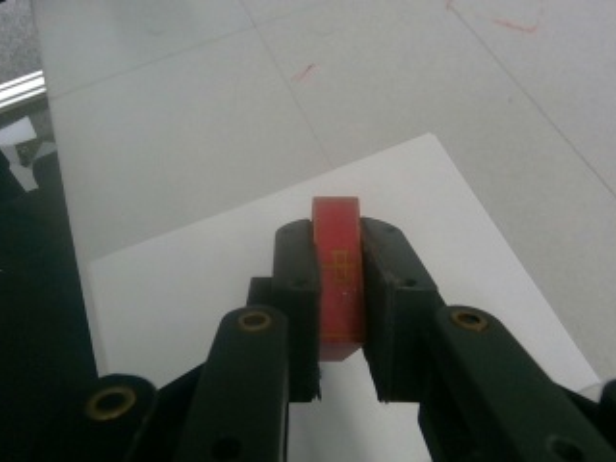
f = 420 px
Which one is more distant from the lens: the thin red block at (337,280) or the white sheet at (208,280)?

the white sheet

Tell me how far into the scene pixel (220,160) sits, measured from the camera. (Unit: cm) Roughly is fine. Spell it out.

eighteen centimetres

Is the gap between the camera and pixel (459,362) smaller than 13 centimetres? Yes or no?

yes

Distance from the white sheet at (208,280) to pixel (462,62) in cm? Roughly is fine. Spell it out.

fifteen centimetres

